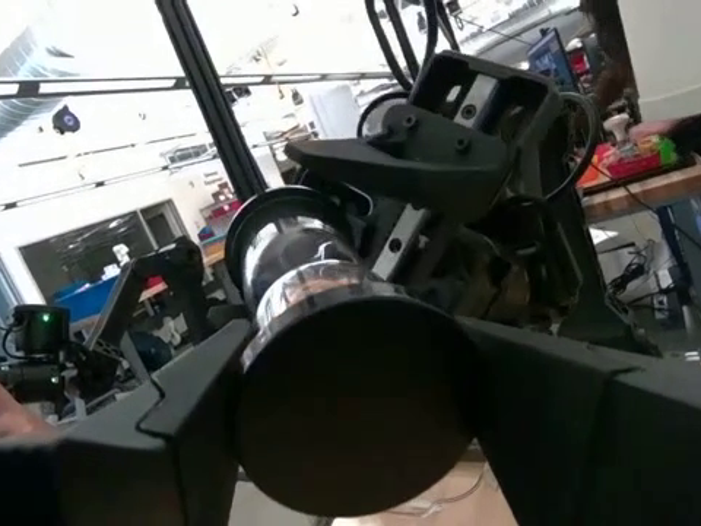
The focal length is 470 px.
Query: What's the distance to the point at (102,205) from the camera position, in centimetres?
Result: I'd estimate 484.6 cm.
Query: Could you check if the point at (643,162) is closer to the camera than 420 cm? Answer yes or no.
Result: Yes
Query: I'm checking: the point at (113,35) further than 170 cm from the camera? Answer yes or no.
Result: Yes
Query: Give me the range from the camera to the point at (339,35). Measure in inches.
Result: It's 204.5 in away.
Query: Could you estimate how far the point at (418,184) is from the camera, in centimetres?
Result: Depth: 16.5 cm.
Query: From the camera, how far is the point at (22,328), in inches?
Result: 24.5 in or so.
